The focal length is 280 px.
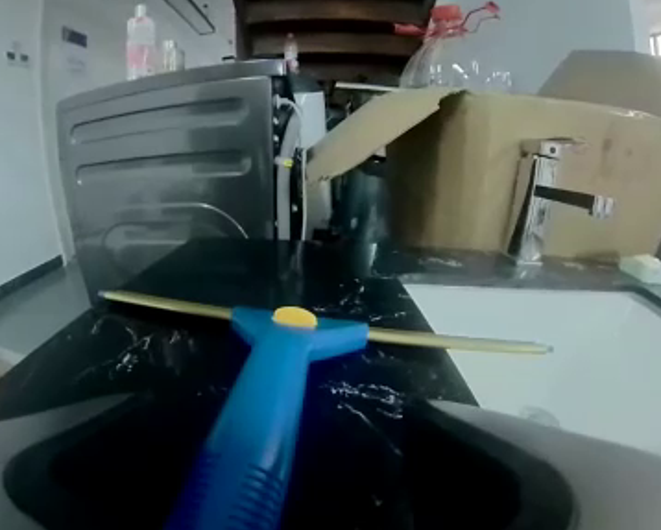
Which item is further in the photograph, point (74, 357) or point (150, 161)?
point (150, 161)

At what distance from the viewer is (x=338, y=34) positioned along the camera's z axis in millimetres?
1678

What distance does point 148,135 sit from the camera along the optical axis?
433mm

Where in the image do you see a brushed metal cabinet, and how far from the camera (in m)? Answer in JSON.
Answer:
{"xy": [174, 172], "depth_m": 0.466}

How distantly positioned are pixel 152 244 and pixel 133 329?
430 millimetres

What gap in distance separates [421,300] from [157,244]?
51.3 centimetres

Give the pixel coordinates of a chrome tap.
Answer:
[543,216]

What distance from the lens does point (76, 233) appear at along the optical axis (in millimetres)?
481

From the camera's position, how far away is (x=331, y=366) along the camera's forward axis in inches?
5.73

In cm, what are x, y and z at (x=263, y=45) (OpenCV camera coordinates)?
(-41.2, -159.6, 166.9)

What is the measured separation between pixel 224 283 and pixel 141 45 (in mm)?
617

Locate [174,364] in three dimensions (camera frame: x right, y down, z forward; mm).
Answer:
(-89, 60, 141)

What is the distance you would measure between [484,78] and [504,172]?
0.223 meters

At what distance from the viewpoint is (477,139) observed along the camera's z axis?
1.226ft

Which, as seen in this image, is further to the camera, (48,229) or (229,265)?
(48,229)

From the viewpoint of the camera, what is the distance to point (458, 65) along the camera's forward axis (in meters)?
0.464

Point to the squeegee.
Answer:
[239,475]

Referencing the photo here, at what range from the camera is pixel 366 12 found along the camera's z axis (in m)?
1.464

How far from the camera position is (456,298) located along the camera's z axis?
290 millimetres

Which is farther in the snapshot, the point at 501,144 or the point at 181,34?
the point at 181,34
